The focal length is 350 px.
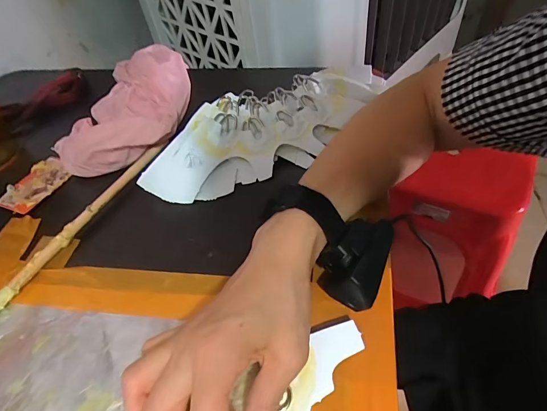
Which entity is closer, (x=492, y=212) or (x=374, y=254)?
(x=374, y=254)

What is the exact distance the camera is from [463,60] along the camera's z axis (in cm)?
28.1

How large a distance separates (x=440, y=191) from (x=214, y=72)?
1.365ft

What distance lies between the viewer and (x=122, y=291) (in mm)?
295

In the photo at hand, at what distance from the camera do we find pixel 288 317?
0.696ft

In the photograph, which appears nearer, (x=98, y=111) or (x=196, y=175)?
(x=196, y=175)

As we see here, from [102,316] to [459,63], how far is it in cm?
34.7

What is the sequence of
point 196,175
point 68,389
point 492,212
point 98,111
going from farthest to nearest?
point 492,212, point 98,111, point 196,175, point 68,389

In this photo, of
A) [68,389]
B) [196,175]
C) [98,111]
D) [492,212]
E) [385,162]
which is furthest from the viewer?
[492,212]

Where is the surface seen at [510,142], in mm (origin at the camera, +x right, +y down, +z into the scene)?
(183, -49, 274)

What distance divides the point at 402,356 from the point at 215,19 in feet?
1.849

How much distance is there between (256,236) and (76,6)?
65.4 centimetres

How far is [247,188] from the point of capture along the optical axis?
0.354 m

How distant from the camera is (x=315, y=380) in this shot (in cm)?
23.2

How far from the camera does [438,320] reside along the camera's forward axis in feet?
1.350

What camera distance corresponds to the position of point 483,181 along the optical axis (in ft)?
1.879

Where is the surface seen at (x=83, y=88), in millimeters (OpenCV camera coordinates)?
(-260, -160, 485)

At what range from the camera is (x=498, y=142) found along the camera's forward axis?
0.280 meters

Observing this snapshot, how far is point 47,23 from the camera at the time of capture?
1.940 feet

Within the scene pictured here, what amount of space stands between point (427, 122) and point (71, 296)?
0.337 m

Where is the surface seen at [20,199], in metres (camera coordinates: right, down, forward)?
(-0.261, -0.006, 0.365)

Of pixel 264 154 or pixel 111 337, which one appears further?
pixel 264 154

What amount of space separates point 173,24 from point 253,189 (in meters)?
0.485
